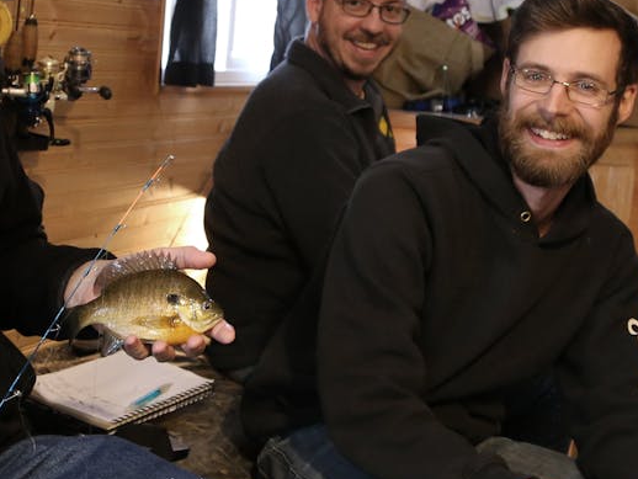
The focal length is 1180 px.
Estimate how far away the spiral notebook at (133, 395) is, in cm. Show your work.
Edge pixels: (32, 397), (212, 384)
Actual size ≈ 36.8 cm
Size in pixels = √((212 − 32)² + (397 − 384)²) = 180 px
Depth = focal length × actual size ÷ size in pixels = 1180 × 36.8 ÷ 180 = 241.2 cm
